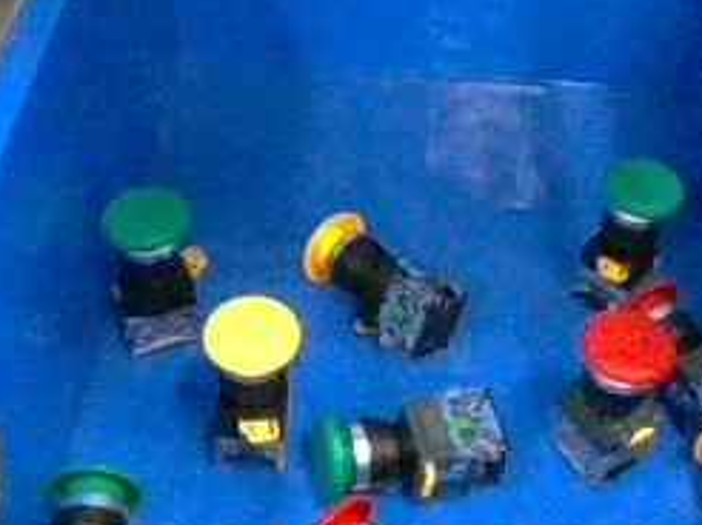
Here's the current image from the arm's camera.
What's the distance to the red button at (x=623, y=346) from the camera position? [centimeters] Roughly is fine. Approximately 47 centimeters
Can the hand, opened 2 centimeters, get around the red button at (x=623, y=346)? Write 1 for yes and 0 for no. 0
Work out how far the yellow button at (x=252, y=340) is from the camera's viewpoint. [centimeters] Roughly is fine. Approximately 46 centimeters
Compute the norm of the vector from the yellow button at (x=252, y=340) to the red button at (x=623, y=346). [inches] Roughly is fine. Approximately 6 inches
